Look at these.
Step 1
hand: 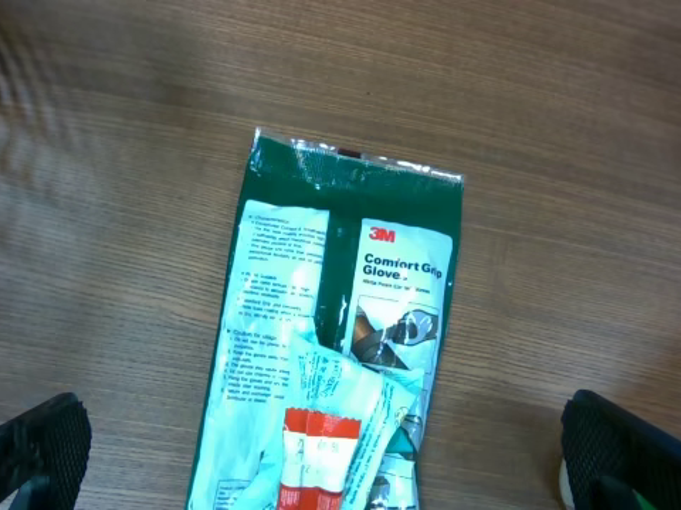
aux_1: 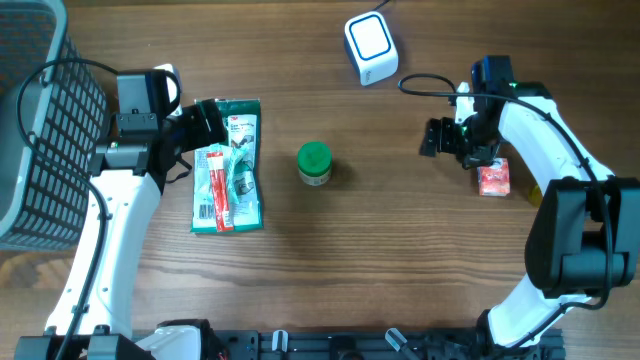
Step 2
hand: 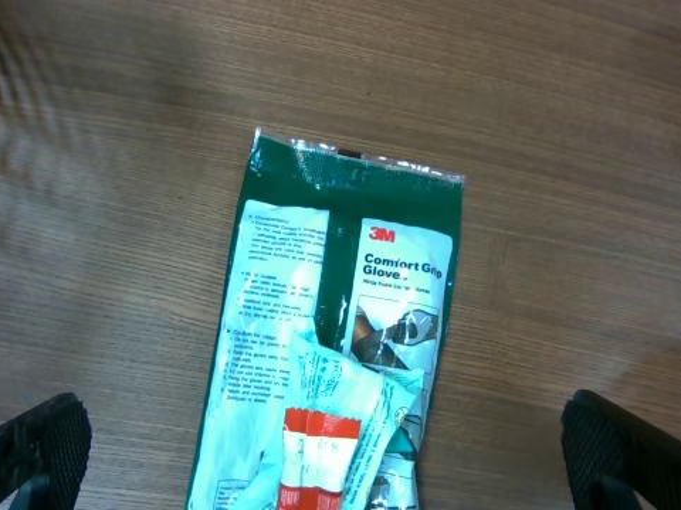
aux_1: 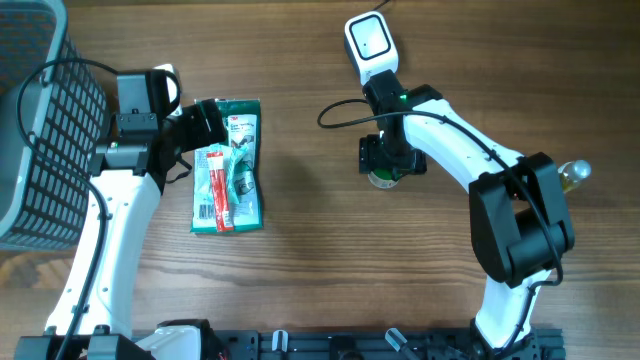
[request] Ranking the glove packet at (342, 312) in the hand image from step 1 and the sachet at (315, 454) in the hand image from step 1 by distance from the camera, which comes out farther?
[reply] The glove packet
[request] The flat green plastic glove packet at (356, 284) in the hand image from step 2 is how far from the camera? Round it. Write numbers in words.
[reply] Twenty-seven centimetres
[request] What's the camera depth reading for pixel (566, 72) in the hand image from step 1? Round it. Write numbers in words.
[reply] Thirty-four centimetres
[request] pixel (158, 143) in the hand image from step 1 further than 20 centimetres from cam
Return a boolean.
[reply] True
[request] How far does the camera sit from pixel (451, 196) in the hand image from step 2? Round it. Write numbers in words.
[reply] Thirty centimetres
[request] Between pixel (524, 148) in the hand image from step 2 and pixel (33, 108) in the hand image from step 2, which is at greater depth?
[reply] Pixel (524, 148) in the hand image from step 2
